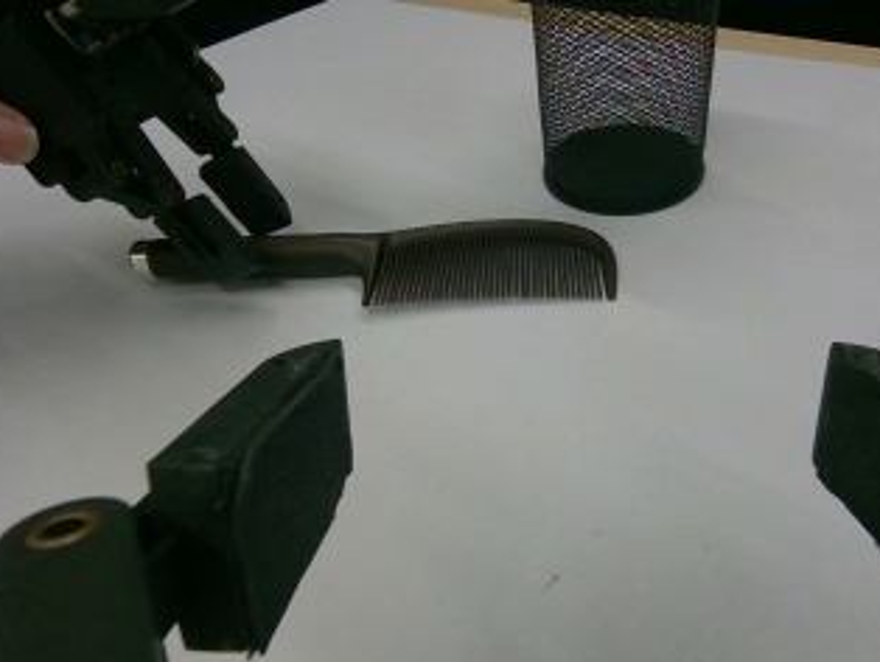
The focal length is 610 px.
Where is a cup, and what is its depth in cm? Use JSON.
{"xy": [623, 49], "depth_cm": 23.9}
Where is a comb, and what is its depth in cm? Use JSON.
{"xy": [486, 259], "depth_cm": 27.3}
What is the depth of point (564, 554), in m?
0.177
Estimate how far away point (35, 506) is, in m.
0.207
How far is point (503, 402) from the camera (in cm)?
22.0
